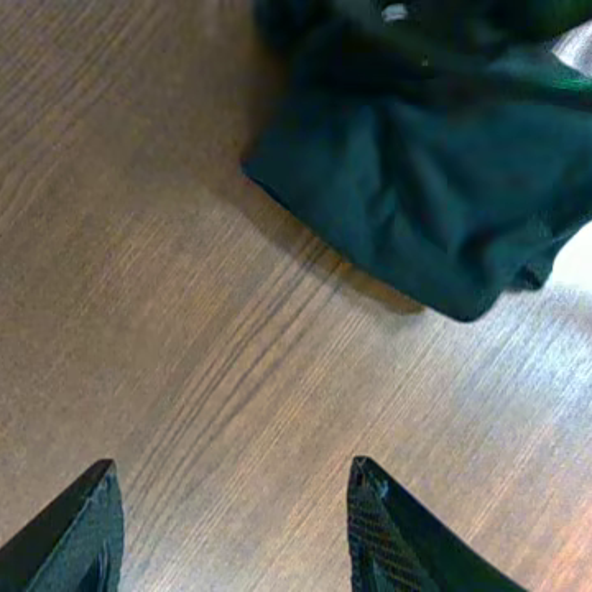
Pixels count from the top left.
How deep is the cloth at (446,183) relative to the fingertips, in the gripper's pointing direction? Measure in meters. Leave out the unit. 0.242
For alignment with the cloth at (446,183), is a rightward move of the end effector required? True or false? true
